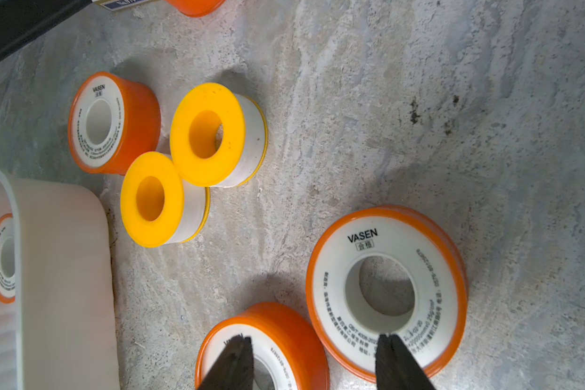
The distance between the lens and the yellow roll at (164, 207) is 19.4 centimetres.
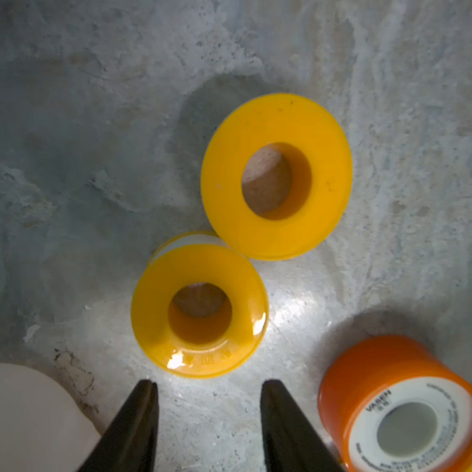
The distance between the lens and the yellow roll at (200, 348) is 11.9 centimetres.
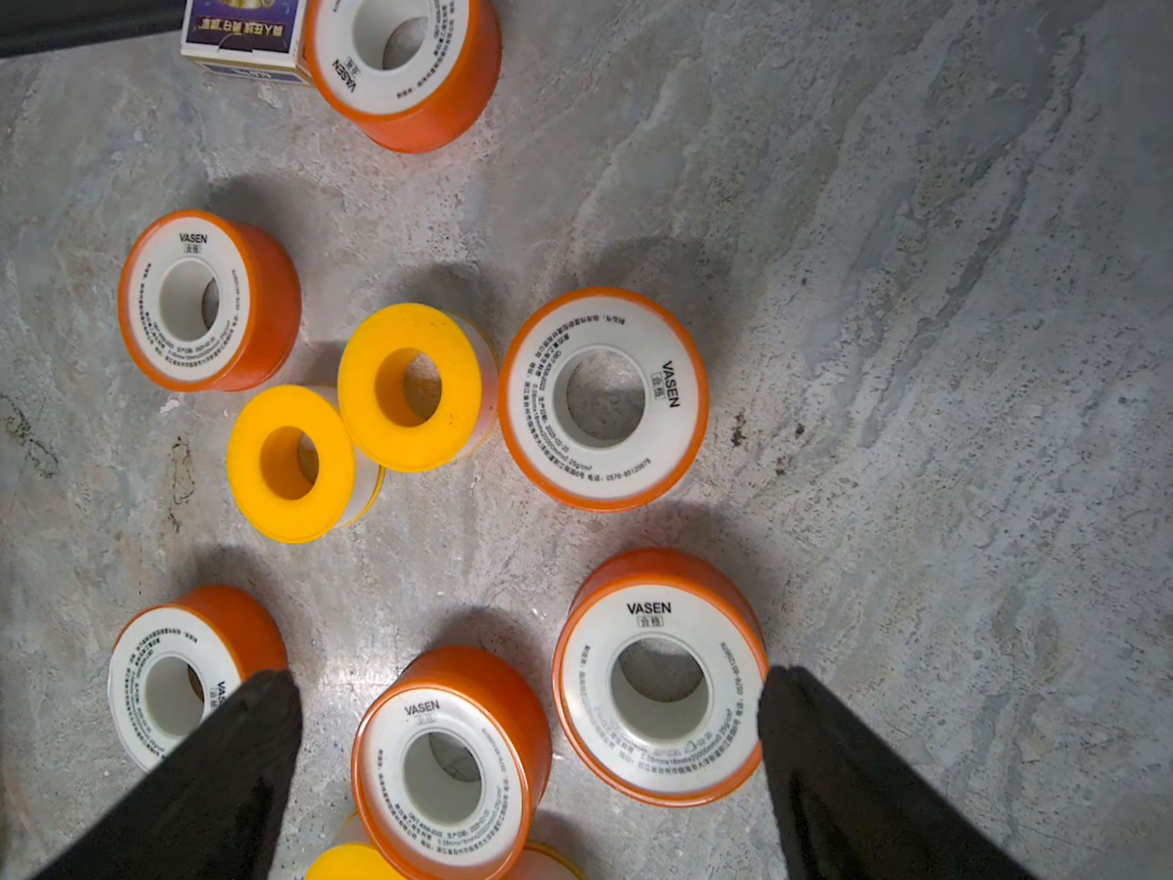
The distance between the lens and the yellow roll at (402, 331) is 20.5 centimetres.
